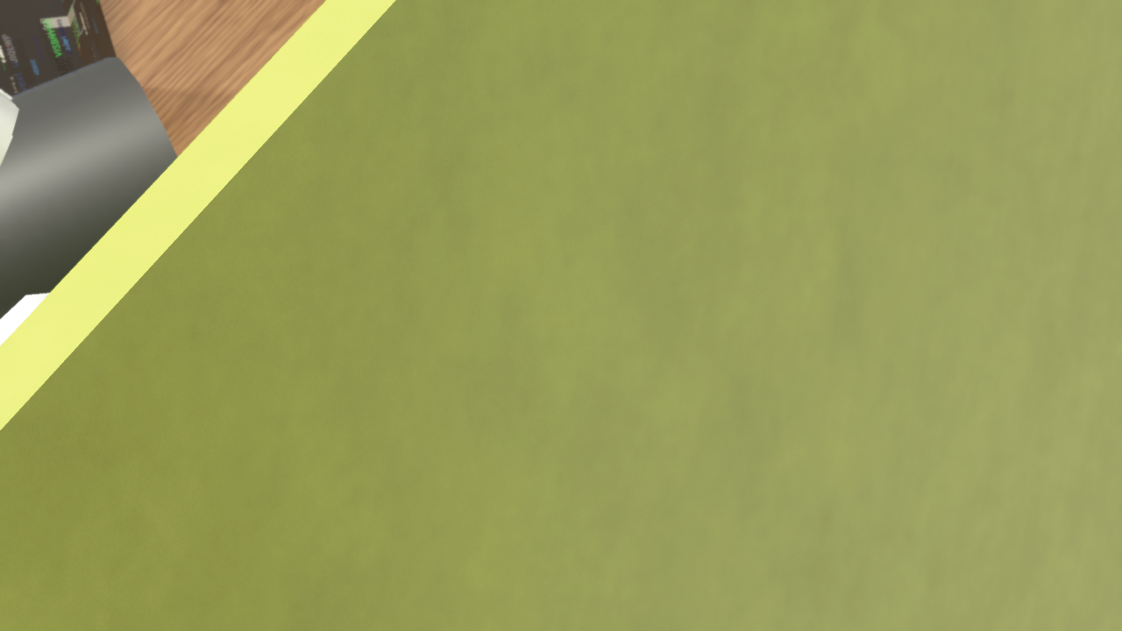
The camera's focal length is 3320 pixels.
**Give the depth of the surface at 677,24 relative to the camera.
a) 1.05 meters
b) 0.68 meters
c) 0.44 meters
d) 0.28 meters**
a) 1.05 meters

**Can you tell how far the surface at 858,248 is from the camera?
a) 4.64 meters
b) 1.21 meters
c) 2.37 meters**
b) 1.21 meters

**Compared with the surface at 19,211, is the surface at 61,62 closer to the camera?
a) No
b) Yes**
a) No

**Estimate how far from the lens the surface at 874,451 is.
a) 0.64 meters
b) 1.25 meters**
b) 1.25 meters

**what is distance of the surface at 181,148 to the camera
a) 1.20 meters
b) 2.59 meters
c) 1.76 meters
d) 0.82 meters**
c) 1.76 meters

**What's the distance from my viewpoint to the surface at 166,124?
a) 1.79 meters
b) 0.94 meters**
a) 1.79 meters

**Now find how far the surface at 61,62 is from the surface at 874,451.
a) 0.41 meters
b) 0.66 meters**
b) 0.66 meters

